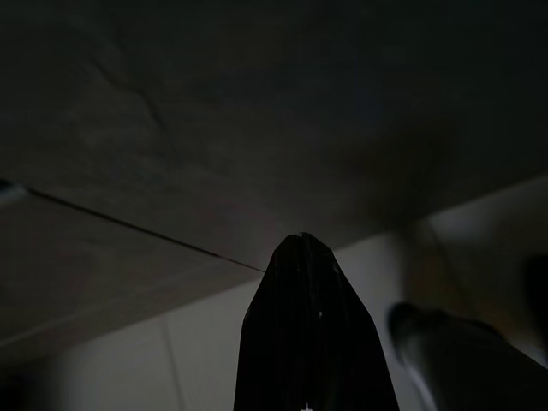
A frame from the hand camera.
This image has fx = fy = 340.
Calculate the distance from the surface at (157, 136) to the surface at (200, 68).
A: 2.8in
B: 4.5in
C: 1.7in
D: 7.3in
C
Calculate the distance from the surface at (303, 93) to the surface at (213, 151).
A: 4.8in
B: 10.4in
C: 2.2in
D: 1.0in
C
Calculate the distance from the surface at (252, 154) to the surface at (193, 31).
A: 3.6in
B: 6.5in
A
